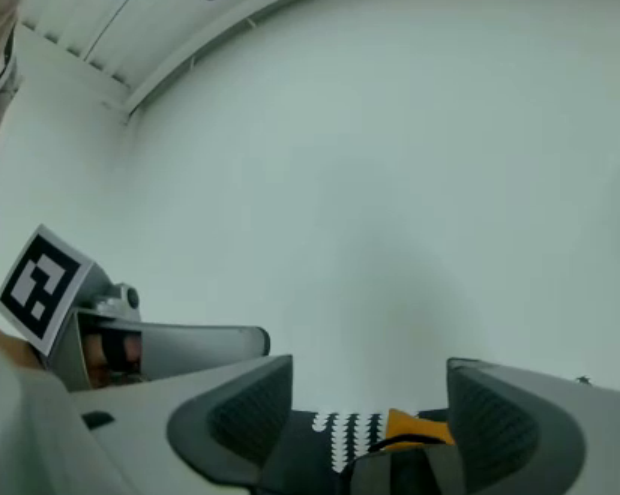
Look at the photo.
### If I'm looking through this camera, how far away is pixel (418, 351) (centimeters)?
53.4 cm

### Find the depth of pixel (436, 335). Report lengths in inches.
20.4 in

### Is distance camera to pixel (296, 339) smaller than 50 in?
Yep

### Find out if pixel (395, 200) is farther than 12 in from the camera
Yep

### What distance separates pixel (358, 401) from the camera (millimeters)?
591 mm

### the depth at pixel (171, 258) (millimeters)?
1101 mm

